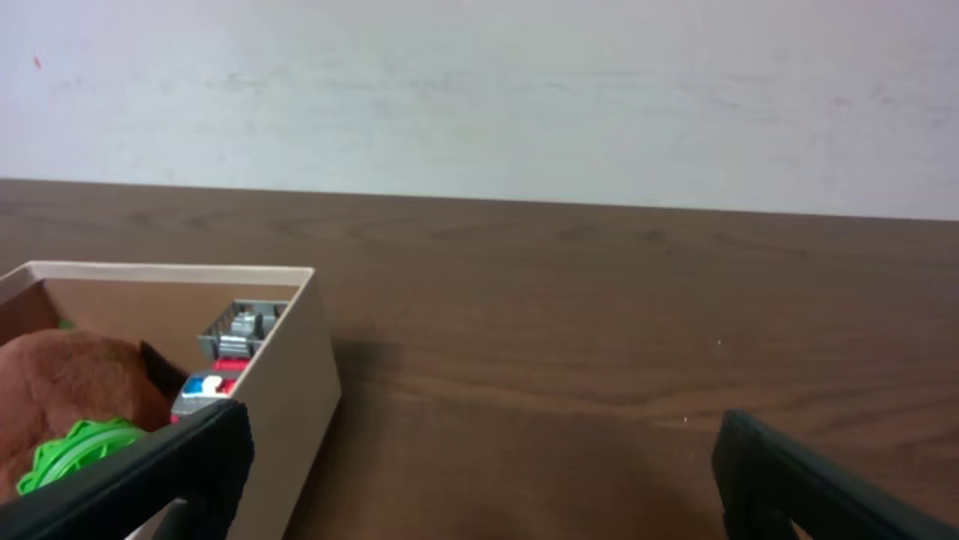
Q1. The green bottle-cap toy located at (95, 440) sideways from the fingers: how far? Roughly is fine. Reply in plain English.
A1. About 168 millimetres left, I think.

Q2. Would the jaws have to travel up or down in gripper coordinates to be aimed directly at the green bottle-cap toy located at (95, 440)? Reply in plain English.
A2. Shift down.

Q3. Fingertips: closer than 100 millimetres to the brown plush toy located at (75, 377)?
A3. no

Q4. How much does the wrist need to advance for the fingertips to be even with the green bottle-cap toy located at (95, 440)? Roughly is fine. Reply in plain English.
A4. Approximately 89 millimetres.

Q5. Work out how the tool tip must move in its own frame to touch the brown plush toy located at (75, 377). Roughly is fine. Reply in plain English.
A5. Shift 198 millimetres left, 77 millimetres down and 121 millimetres forward.

